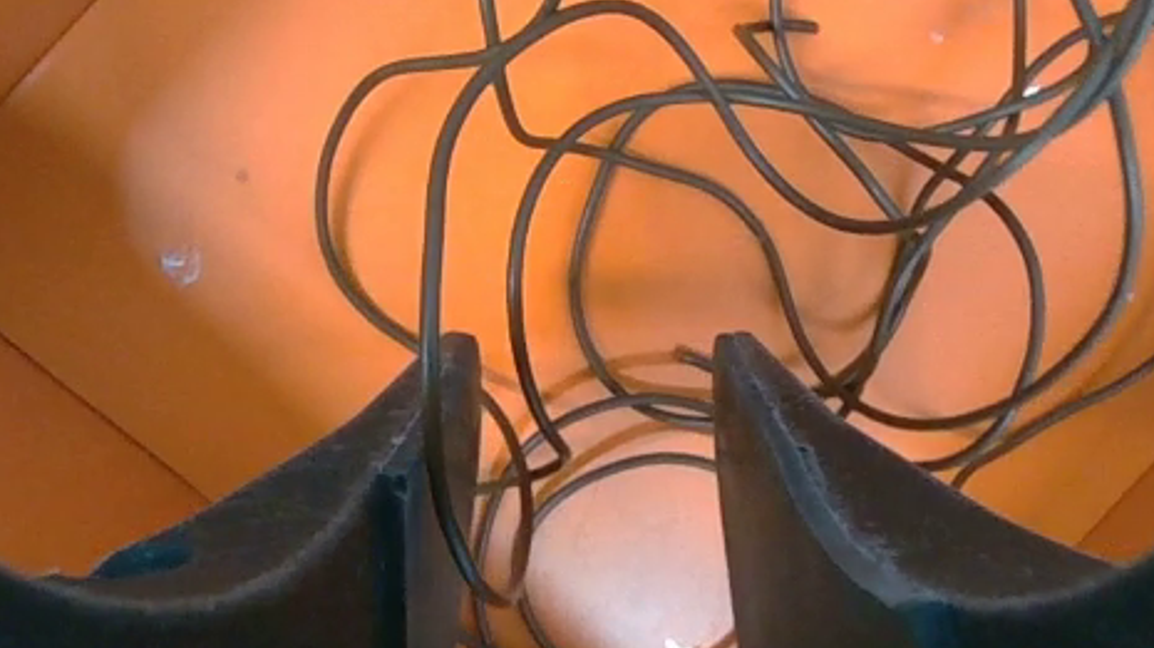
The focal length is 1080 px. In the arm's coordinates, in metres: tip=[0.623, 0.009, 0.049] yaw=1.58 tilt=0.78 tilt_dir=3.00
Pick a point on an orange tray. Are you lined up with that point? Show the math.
Orange tray: pixel (40, 336)
Where the gripper would land, going straight down: (571, 312)
Gap right in the image ≈ -0.083 m
Gap up in the image ≈ -0.001 m
Image right, in the arm's axes = (cos(yaw), sin(yaw)) = (cos(1.58), sin(1.58)) = (-0.009, 1.000)
Image up, in the arm's axes = (-sin(yaw), cos(yaw)) = (-1.000, -0.009)
Move = gap right * image right + gap up * image up = -0.083 * (-0.009, 1.000) + (-0.001) * (-1.000, -0.009) = (0.002, -0.083) m
New position = tip + move = (0.623, 0.009) + (0.002, -0.083) = (0.625, -0.074) m
Length of the move = sqrt(0.002^2 + (-0.083)^2) = 0.083 m
Lined up (within 0.02 m)? 0.083 >= 0.02, so no
